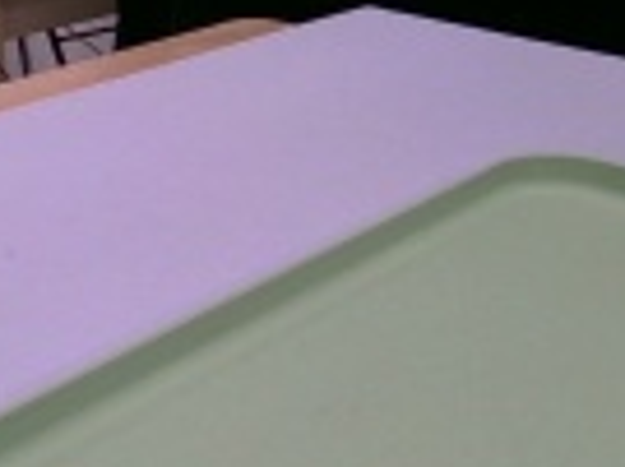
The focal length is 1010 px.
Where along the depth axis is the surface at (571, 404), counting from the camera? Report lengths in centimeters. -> Somewhere near 29.7 centimeters.
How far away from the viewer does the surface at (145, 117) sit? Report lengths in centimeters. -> About 50.5 centimeters.
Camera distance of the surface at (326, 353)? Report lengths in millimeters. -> Looks like 312 millimeters.
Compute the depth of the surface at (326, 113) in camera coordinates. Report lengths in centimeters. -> Somewhere near 52.3 centimeters.
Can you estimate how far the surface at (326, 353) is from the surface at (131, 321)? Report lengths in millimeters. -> Looks like 64 millimeters.
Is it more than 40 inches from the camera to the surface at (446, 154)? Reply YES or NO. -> NO
